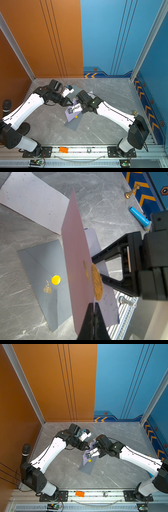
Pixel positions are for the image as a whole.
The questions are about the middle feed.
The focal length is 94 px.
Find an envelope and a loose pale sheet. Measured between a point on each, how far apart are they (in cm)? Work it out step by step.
Envelope: at (44, 265), depth ≈ 26.5 cm
Loose pale sheet: at (32, 201), depth ≈ 27.0 cm
Gap in the image plane ≈ 17.6 cm
Depth gap = 27.0 - 26.5 = 0.5 cm
Distance = sqrt(gap in the image plane^2 + depth gap^2) = sqrt(17.6^2 + 0.5^2) = 17.6 cm
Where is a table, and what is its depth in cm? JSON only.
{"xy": [6, 317], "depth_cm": 21.5}
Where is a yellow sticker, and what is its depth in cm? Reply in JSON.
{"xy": [55, 280], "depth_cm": 27.7}
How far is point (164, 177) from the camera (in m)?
0.475
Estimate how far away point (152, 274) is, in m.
0.070
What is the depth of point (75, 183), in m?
0.349
